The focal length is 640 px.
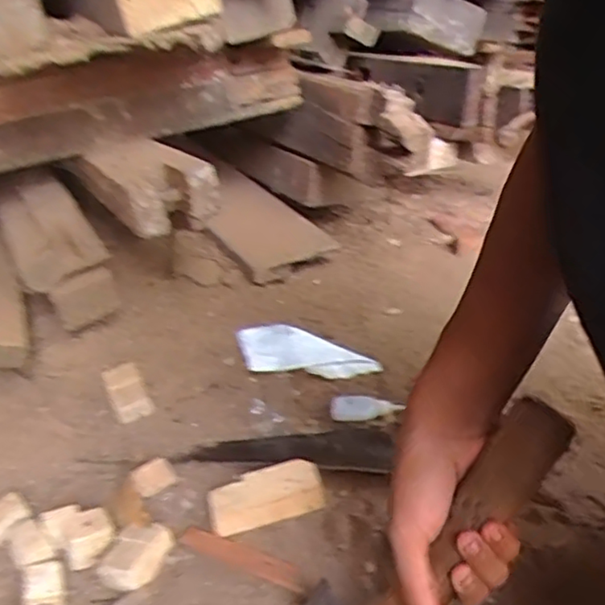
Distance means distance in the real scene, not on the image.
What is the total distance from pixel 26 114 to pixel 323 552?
611 millimetres

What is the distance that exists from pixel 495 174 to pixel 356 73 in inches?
23.04

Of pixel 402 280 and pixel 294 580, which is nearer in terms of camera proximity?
pixel 294 580

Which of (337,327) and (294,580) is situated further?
(337,327)

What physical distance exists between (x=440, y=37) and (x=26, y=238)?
67.5 cm

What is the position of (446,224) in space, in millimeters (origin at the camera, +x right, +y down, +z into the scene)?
(264, -144, 1175)

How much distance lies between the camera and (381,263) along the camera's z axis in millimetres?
1057

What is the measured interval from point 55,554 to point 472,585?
1.273 ft

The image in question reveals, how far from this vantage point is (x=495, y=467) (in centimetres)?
37.1

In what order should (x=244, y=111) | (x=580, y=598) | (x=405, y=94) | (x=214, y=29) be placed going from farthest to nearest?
(x=244, y=111) > (x=405, y=94) > (x=214, y=29) > (x=580, y=598)

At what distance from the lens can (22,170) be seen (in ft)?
2.840

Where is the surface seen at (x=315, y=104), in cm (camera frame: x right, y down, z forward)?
(2.3, -34.2, 110.6)

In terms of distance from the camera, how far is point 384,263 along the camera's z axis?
1057 millimetres

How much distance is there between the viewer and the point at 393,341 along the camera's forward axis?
0.875 m

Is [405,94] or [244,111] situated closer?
[405,94]

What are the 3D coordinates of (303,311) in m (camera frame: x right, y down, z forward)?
(0.002, 0.013, 0.933)

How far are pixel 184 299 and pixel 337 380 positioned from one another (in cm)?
26.4

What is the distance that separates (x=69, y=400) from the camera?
750 millimetres

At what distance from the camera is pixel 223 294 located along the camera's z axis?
92.9 cm

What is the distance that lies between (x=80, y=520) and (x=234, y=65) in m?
0.623

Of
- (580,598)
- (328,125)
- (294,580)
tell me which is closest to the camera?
(580,598)

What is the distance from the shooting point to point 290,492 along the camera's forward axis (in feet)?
2.020

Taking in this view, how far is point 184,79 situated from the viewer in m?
0.874
